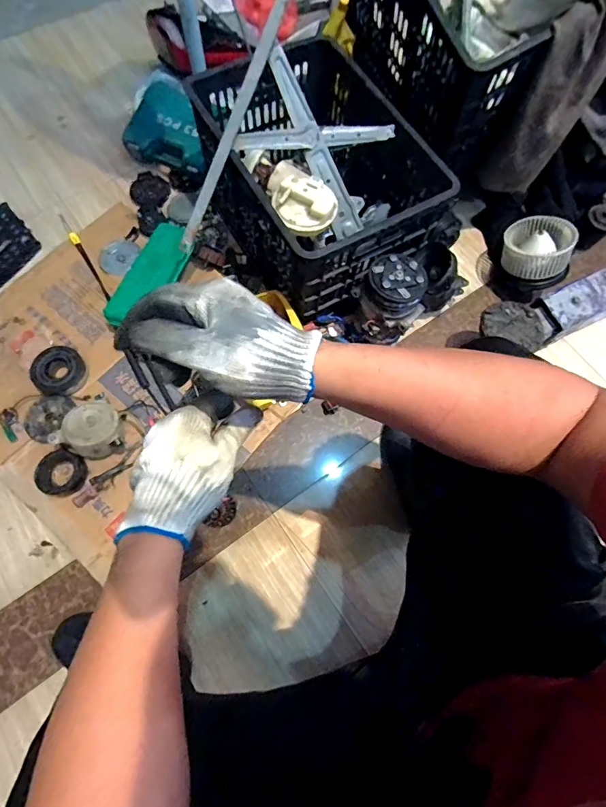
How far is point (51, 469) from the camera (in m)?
0.786
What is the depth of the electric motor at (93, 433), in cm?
80.0
